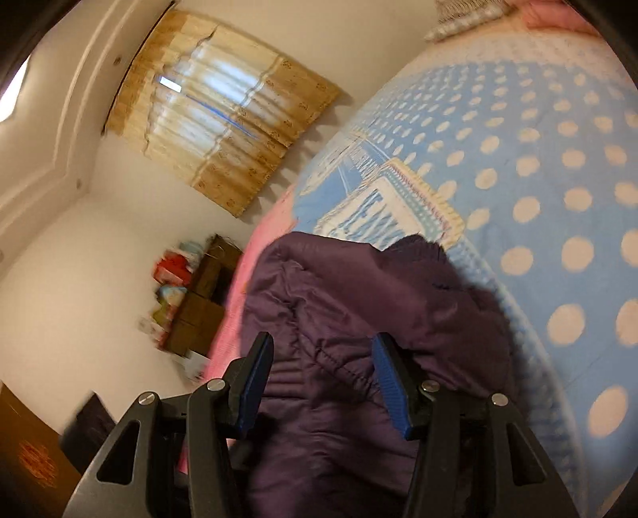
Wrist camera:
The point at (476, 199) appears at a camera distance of twenty-three centimetres.
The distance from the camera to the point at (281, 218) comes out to ninety-seven centimetres.
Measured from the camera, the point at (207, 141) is one hundred sixty-three centimetres away.
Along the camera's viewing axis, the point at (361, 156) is sixty-two centimetres out.
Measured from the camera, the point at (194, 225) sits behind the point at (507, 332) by one hundred ninety-nine centimetres.
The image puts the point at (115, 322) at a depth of one hundred forty-four centimetres.
